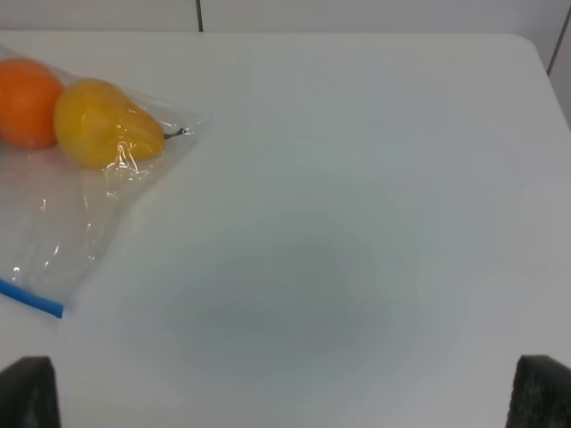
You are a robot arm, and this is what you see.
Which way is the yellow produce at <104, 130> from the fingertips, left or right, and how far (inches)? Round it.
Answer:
5 to the left
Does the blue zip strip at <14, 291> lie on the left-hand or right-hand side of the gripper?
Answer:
left
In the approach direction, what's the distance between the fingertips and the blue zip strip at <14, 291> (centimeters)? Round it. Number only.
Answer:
31
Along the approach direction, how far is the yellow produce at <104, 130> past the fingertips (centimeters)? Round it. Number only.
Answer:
39
